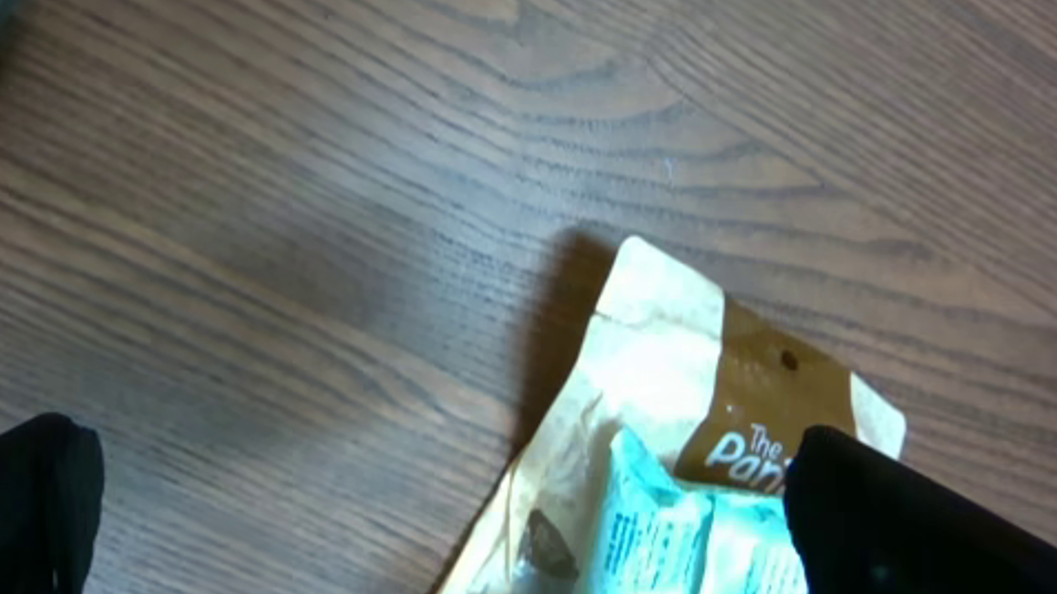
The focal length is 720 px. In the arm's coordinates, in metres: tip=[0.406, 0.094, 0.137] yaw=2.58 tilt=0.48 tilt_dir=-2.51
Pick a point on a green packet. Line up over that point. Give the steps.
Green packet: at (692, 544)
Spot straight below the gripper: (349, 301)
Offset right in the picture ~ 0.090 m
Offset up in the picture ~ -0.060 m
Picture right, in the arm's axes = (cos(yaw), sin(yaw)) = (cos(2.58), sin(2.58)) = (-0.846, 0.533)
Picture up, in the arm's axes = (-sin(yaw), cos(yaw)) = (-0.533, -0.846)
Move = offset right * picture right + offset up * picture up = 0.090 * (-0.846, 0.533) + (-0.060) * (-0.533, -0.846) = (-0.044, 0.099) m
Target = tip + move = (0.406, 0.094) + (-0.044, 0.099) = (0.362, 0.193) m
Distance to move = sqrt((-0.044)**2 + 0.099**2) = 0.108 m
Already lined up (within 0.02 m)? 0.108 >= 0.02, so no
